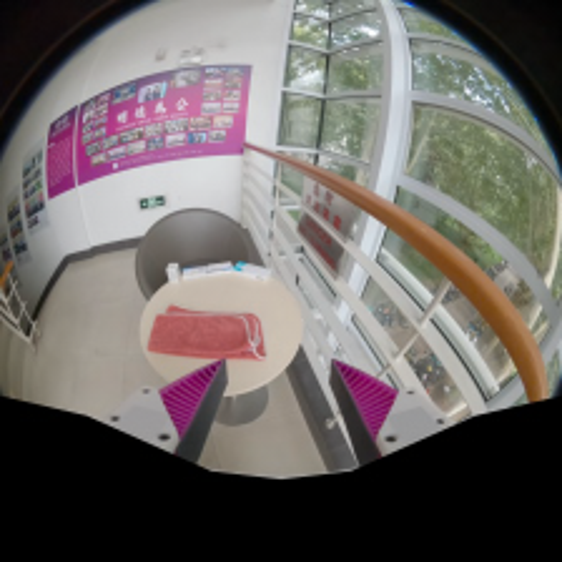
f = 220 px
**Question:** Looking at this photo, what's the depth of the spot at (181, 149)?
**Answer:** About 1.93 metres.

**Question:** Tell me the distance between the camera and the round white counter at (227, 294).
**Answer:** About 0.84 metres.

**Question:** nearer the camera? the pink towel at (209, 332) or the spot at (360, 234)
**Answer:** The pink towel at (209, 332).

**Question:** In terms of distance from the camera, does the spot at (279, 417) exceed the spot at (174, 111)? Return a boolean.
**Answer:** False

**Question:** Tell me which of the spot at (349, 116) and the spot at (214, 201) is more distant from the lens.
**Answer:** The spot at (214, 201).

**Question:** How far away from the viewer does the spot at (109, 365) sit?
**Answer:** About 1.16 metres.

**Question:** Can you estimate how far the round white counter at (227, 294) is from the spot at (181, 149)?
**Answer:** About 2.06 metres.

